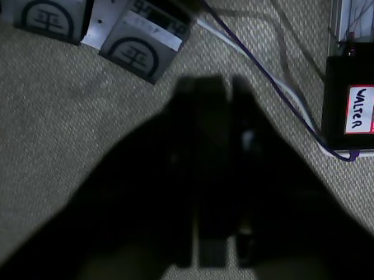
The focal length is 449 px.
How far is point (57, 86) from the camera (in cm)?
64.1
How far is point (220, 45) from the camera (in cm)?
60.2
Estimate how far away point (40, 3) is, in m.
0.55
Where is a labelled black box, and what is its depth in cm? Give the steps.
Pixel: (366, 104)
Opposite edges: (362, 150), (369, 49)
Apparent size = √((369 - 362)² + (150 - 49)²) = 101 px
True size ≈ 13.1 cm
Depth = focal length × true size / apparent size = 449 × 13.1 / 101 = 58.2 cm
